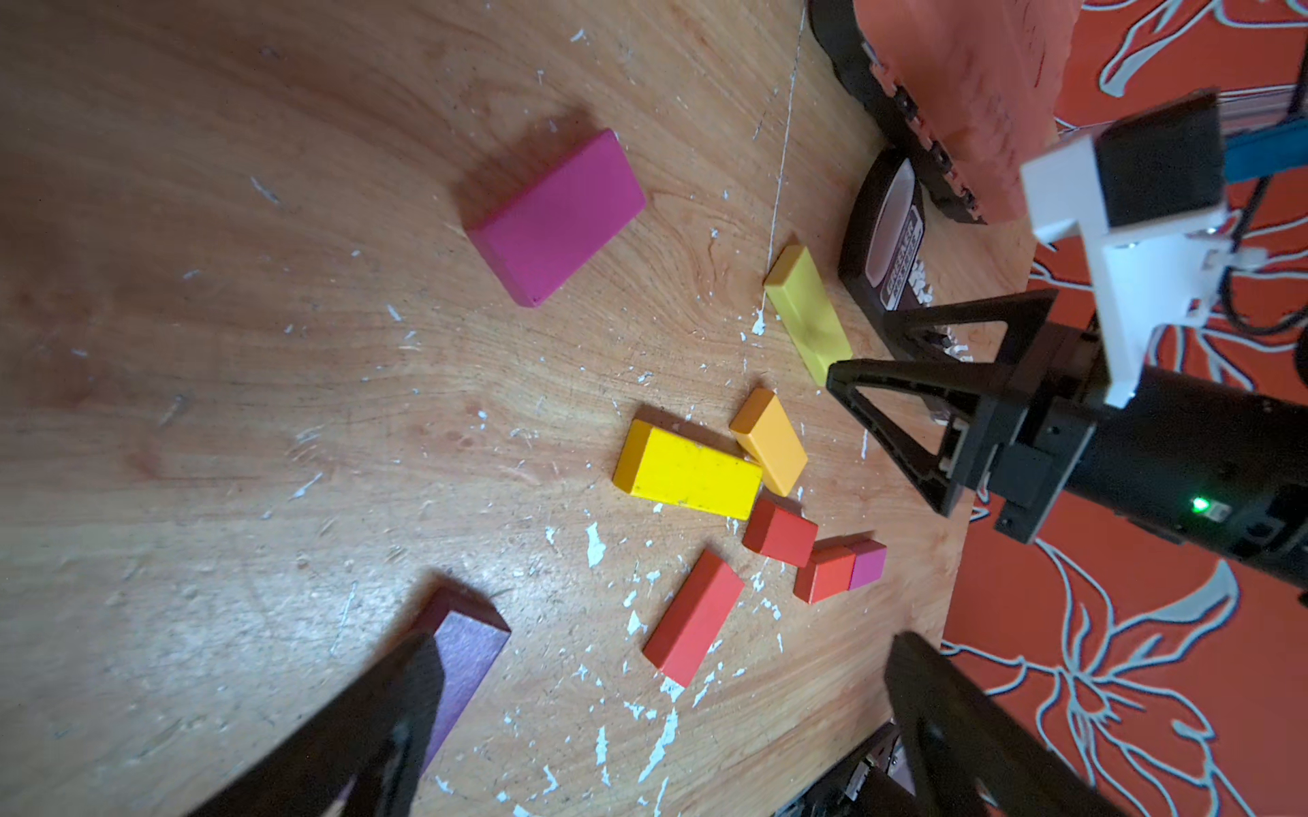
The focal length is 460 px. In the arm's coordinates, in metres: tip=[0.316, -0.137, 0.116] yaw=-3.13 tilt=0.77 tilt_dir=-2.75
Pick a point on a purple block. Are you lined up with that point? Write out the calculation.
Purple block: pixel (471, 655)
Going straight down, the gripper lands at: (480, 499)
Gap right in the picture ~ -0.013 m
Gap up in the picture ~ -0.046 m
Picture right, in the arm's axes = (cos(yaw), sin(yaw)) = (cos(-3.13), sin(-3.13)) = (-1.000, -0.012)
Picture up, in the arm's axes = (-sin(yaw), cos(yaw)) = (0.012, -1.000)
Move = gap right * picture right + gap up * picture up = -0.013 * (-1.000, -0.012) + (-0.046) * (0.012, -1.000) = (0.012, 0.046) m
New position = tip + move = (0.316, -0.137) + (0.012, 0.046) = (0.328, -0.091) m
Distance to move = sqrt(0.012**2 + 0.046**2) = 0.048 m
Lined up (within 0.02 m)? 0.048 >= 0.02, so no
